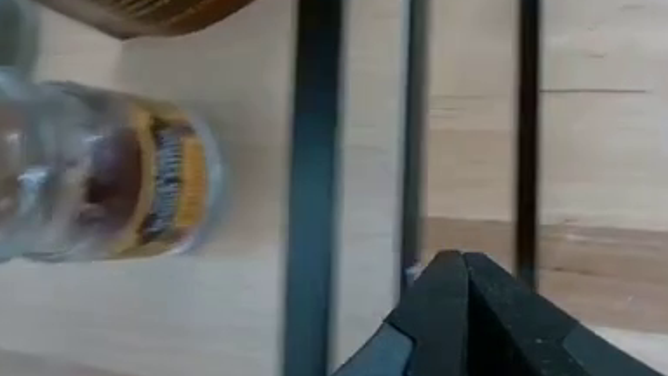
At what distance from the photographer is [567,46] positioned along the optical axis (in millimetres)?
247

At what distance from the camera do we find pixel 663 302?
224 mm

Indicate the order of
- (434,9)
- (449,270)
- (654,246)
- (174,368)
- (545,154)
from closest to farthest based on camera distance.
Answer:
1. (449,270)
2. (654,246)
3. (545,154)
4. (434,9)
5. (174,368)

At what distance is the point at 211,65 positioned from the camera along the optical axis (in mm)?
349

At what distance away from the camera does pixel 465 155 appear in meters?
0.270

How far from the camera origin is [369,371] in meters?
0.062

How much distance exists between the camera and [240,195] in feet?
1.096

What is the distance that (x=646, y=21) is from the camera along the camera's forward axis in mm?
231

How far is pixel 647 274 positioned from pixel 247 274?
0.210 m

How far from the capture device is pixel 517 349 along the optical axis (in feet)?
0.216

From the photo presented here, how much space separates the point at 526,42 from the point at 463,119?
4.7cm

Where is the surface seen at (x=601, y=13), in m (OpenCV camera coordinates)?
(0.121, -0.080, 0.240)

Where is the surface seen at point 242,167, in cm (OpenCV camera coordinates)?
(-5.1, -1.2, 33.5)

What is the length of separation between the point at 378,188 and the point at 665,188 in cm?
13.5

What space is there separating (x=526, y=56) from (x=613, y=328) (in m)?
0.130

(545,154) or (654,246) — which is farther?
(545,154)

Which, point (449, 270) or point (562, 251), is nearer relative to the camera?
point (449, 270)

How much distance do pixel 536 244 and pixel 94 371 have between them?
0.294 m

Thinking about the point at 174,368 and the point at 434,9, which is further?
the point at 174,368

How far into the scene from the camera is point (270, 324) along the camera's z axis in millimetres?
321

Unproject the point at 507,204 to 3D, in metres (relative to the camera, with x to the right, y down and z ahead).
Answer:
(0.082, 0.008, 0.259)

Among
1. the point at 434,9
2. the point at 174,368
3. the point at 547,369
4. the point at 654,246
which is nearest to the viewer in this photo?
the point at 547,369

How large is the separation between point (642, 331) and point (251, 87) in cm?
24.1
